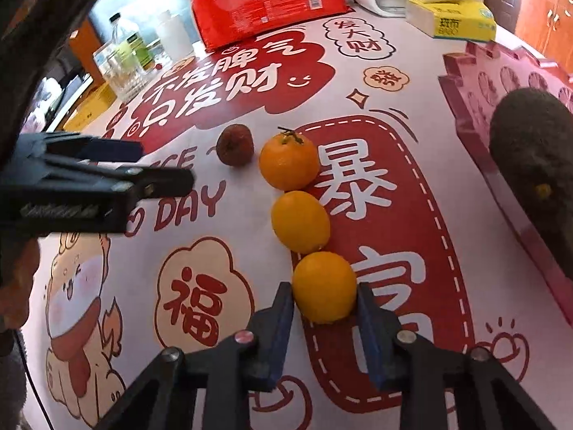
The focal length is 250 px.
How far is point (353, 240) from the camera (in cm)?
14.7
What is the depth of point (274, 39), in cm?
32.7
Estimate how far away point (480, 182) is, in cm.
15.4
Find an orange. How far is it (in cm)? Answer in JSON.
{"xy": [290, 164], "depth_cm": 14.6}
